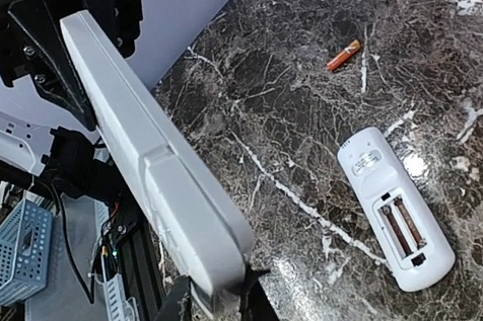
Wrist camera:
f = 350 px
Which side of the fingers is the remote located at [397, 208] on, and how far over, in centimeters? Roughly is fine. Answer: right: 13 centimeters
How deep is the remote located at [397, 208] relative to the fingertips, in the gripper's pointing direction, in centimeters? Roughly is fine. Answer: around 11 centimeters
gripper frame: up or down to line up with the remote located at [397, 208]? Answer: down
